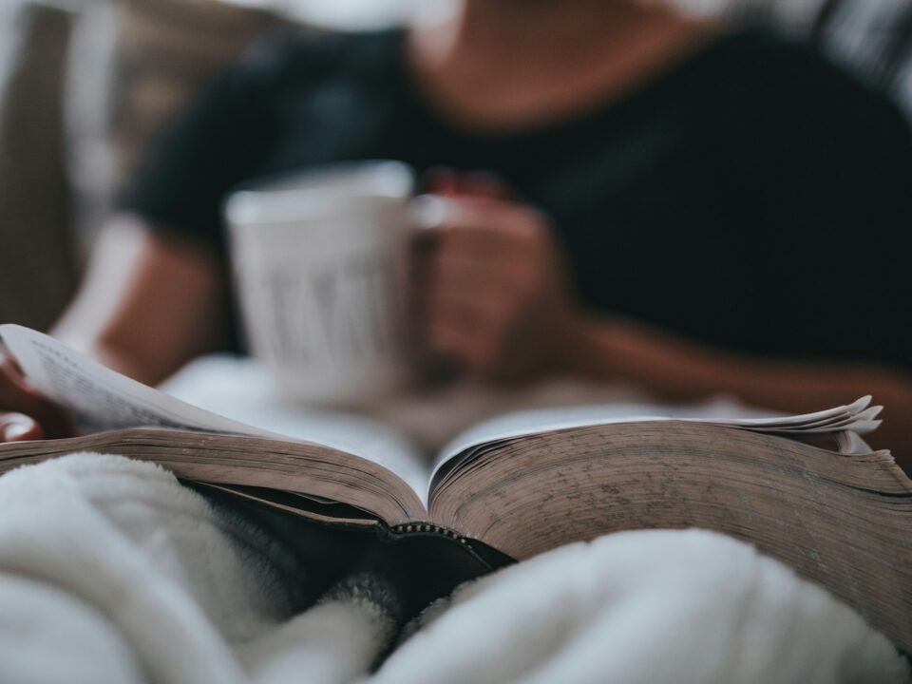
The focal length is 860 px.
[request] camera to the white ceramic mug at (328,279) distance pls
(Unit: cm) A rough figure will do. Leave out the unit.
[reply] 39
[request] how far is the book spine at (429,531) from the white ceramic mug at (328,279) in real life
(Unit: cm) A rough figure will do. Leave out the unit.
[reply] 16
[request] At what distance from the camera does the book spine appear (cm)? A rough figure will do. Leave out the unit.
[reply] 26
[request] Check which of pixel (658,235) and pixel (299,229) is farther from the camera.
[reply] pixel (658,235)
